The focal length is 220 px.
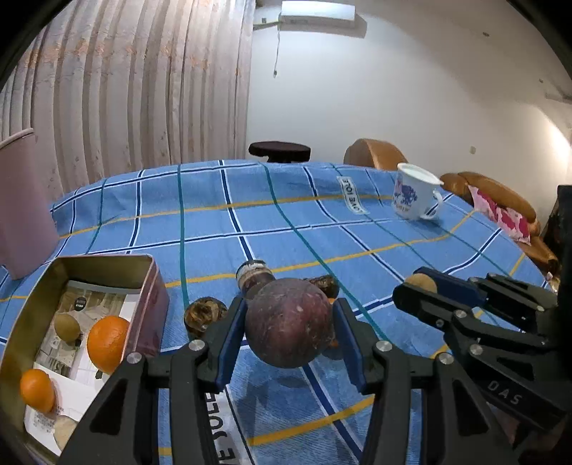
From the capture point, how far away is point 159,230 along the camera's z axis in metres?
0.278

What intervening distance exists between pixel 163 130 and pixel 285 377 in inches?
56.60

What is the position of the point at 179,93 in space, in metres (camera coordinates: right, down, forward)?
(-0.730, -1.025, 1.073)

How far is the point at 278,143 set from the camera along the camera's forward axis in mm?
2158

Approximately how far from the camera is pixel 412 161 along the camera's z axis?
227.0 cm

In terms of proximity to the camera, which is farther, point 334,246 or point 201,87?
point 201,87

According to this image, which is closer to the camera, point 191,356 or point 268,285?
point 191,356

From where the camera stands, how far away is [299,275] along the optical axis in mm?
236

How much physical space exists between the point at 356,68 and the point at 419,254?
2569mm

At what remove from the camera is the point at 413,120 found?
1.987 meters

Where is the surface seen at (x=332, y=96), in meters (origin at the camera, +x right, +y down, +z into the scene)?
(0.504, -1.701, 2.033)

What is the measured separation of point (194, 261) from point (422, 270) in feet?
0.743

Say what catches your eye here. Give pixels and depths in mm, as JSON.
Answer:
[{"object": "small fruit", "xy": [422, 283], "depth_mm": 125}, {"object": "small jar", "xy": [256, 277], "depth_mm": 185}, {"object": "open tin box", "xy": [107, 265], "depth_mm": 161}, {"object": "round dark purple fruit", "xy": [289, 322], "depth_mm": 96}]

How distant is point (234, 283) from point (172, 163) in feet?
4.648

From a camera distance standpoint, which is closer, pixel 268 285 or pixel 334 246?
pixel 268 285

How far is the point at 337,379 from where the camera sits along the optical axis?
140 mm

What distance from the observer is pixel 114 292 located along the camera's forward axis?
0.175 metres

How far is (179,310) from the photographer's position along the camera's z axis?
178 millimetres
